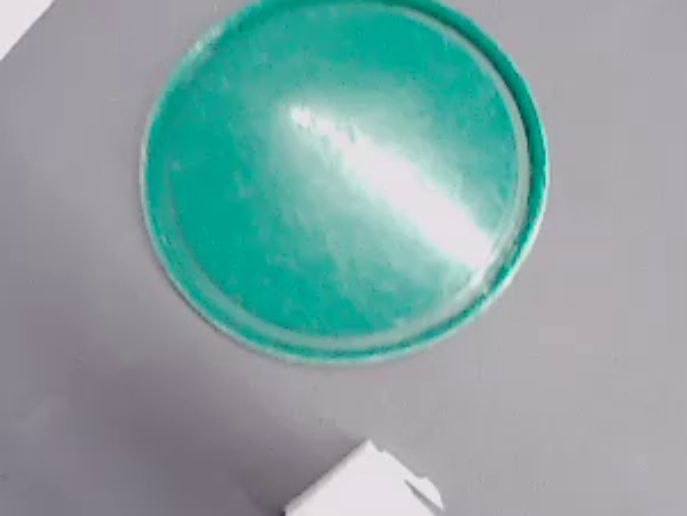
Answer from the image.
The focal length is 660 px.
Input: Determine the distance from point [188, 323] to the lid @ [345, 170]. Answer in inches.
Output: Roughly 1.8 inches
Input: Work out how far point [649, 478] is from the camera's viewpoint. Answer in inches.
Output: Roughly 5.1 inches
Input: Work out how far the lid @ [345, 170] is from the camera's viewpoint. Answer in inches.
Output: Roughly 5.3 inches
Input: Depth to the terminal @ [361, 514], please. Answer in inches.
Output: Roughly 5.0 inches
